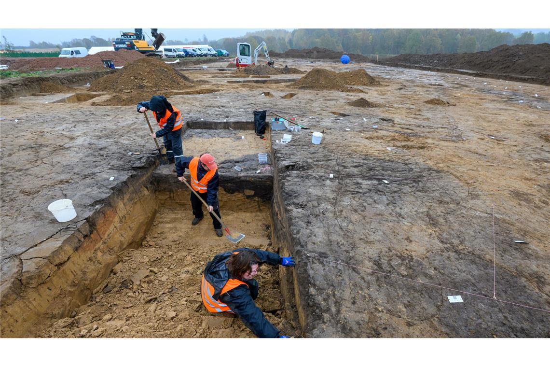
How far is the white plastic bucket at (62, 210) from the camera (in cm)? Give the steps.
Endpoints: (48, 210), (72, 201)
Real size: about 31.7 cm
Size in pixels = sqrt((72 - 48)^2 + (210 - 201)^2) = 26 px
Focal length: about 250 px
Depth = focal length * real size / size in pixels = 250 * 31.7 / 26 = 304.8 cm
